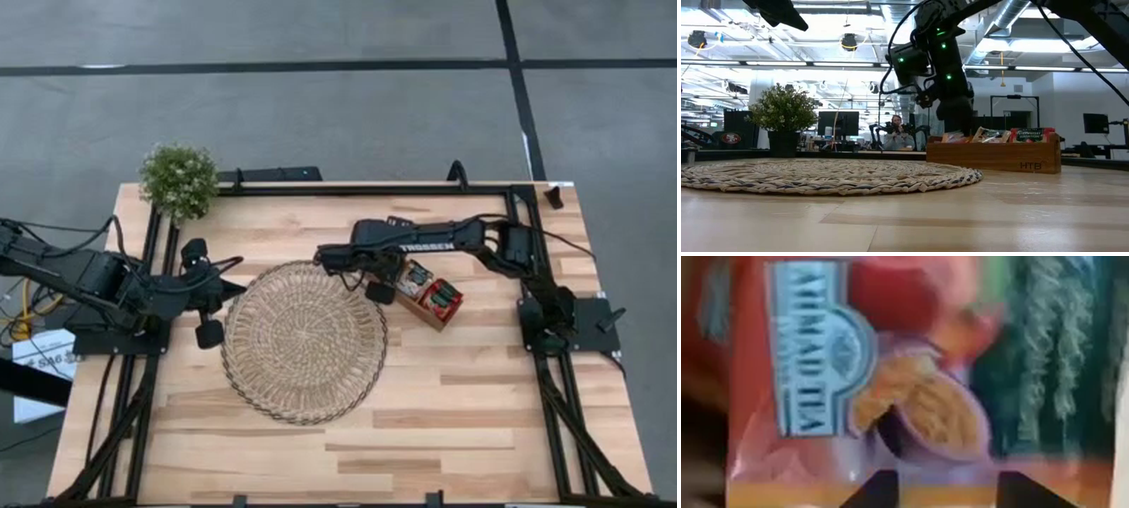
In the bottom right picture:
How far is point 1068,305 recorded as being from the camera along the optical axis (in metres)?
0.103

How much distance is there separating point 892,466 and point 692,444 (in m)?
0.042

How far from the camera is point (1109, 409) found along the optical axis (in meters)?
0.109

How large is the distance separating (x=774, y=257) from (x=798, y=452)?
3.6 centimetres

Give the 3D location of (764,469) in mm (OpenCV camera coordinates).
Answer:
(-26, 16, 104)

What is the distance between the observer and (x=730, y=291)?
3.94 inches

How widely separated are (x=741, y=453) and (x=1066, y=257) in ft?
0.226

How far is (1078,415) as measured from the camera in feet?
0.357

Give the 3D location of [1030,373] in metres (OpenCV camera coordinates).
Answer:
(0.023, -0.002, 0.105)

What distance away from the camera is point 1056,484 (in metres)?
0.111

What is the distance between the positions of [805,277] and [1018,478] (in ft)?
0.170

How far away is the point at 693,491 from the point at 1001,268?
0.074m

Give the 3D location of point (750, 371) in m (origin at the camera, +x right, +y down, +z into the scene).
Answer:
(-0.028, -0.002, 0.101)

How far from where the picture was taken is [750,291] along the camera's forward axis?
97 millimetres

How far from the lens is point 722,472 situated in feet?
0.359

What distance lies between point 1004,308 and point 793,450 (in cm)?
4.7

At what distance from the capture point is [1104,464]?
111 mm

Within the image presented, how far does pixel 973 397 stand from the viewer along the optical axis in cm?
10.5
